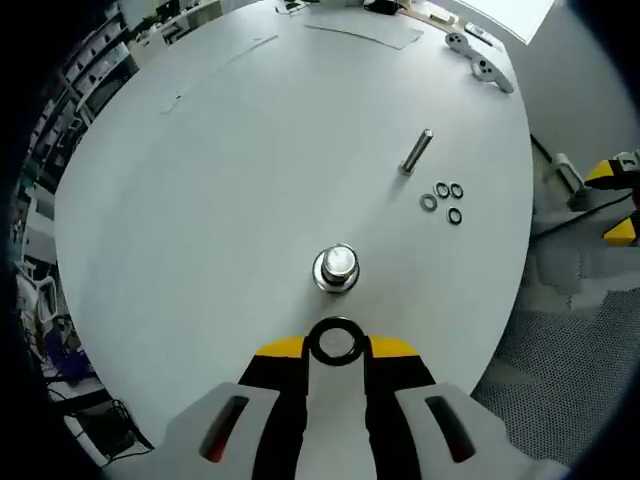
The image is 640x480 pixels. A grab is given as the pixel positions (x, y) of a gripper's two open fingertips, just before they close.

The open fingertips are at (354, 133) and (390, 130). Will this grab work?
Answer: No

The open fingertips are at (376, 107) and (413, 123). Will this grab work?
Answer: No

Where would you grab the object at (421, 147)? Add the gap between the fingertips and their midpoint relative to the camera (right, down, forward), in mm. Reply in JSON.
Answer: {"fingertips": [[399, 155], [430, 149]], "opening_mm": 37, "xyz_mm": [77, -84, 172]}

